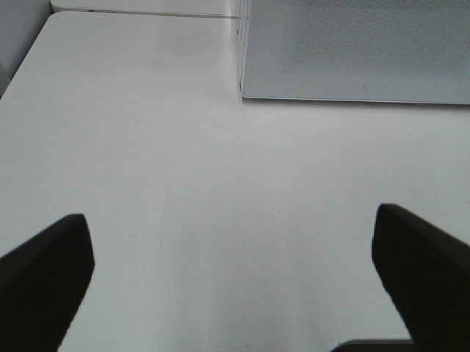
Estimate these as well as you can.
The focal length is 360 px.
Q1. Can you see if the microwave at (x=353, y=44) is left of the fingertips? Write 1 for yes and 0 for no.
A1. 0

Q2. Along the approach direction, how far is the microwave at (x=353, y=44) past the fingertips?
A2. Roughly 387 mm ahead of the tips.

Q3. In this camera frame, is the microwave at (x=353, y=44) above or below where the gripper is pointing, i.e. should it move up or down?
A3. I'd say up.

